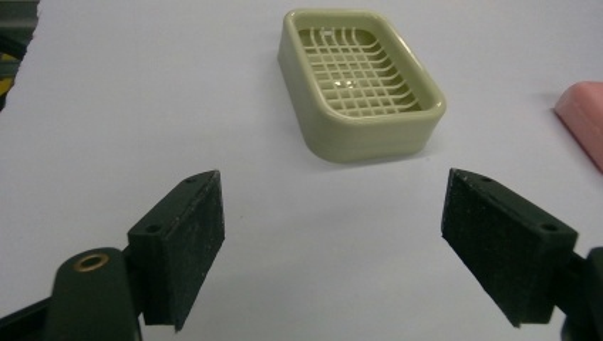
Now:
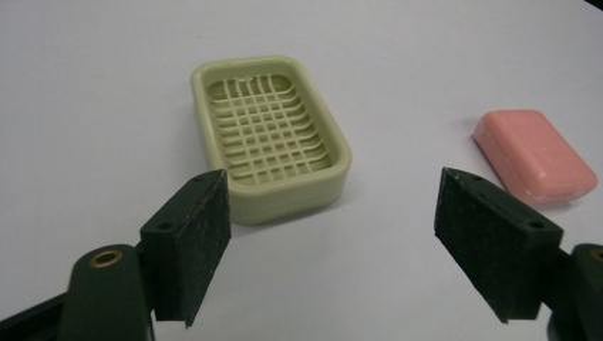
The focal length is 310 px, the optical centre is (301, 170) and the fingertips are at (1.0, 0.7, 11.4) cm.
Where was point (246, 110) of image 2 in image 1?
[333, 58]
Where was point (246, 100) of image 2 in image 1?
[332, 49]
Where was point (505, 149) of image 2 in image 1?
[596, 119]
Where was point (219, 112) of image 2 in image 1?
[308, 57]
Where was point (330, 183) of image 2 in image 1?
[421, 127]
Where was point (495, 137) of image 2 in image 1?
[584, 106]
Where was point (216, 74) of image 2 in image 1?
[306, 21]
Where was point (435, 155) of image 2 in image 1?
[514, 124]
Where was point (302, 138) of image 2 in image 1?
[389, 87]
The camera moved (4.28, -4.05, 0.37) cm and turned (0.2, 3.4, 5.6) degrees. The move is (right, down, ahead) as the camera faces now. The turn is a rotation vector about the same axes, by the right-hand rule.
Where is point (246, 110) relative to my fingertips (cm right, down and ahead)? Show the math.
Match in image 1: (333, 58)
Lens distortion: small
Corrected for the turn = (333, 58) rotated by (-0.2, -3.4, -5.6) degrees = (304, 58)
Shift in x = 304 − 246 = 58 px
Pixels from centre = 304 − 301 = 3 px
Depth = (focal length × move right − pixels from centre × move ahead) ÷ shift = (310 × 4.28 − 3 × 0.37) ÷ 58 = (1326.8 − 1.11) ÷ 58 = 1325.69 ÷ 58 = 22.9 cm
Right of the camera = (x − centre x) × depth ÷ focal length = (246 − 301) × 22.9 ÷ 310 = -4.1 cm
Down from the camera = (y − centre y) × depth ÷ focal length = (110 − 170) × 22.9 ÷ 310 = -4.4 cm
From the fingertips = (right, down, depth) − fingertips = (-4.1, -4.4, 22.9) − (1.0, 0.7, 11.4) = (-5.1, -5.1, 11.5) cm
Between the fingers? no
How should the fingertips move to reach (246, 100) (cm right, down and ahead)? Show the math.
Match in image 1: (332, 49)
Lens distortion: small
Corrected for the turn = (332, 49) rotated by (-0.2, -3.4, -5.6) degrees = (302, 49)
Shift in x = 302 − 246 = 56 px
Pixels from centre = 302 − 301 = 1 px
Depth = (focal length × move right − pixels from centre × move ahead) ÷ shift = (310 × 4.28 − 1 × 0.37) ÷ 56 = (1326.8 − 0.37) ÷ 56 = 1326.43 ÷ 56 = 23.7 cm
Right of the camera = (x − centre x) × depth ÷ focal length = (246 − 301) × 23.7 ÷ 310 = -4.2 cm
Down from the camera = (y − centre y) × depth ÷ focal length = (100 − 170) × 23.7 ÷ 310 = -5.4 cm
From the fingertips = (right, down, depth) − fingertips = (-4.2, -5.4, 23.7) − (1.0, 0.7, 11.4) = (-5.2, -6.1, 12.3) cm
Between the fingers? no
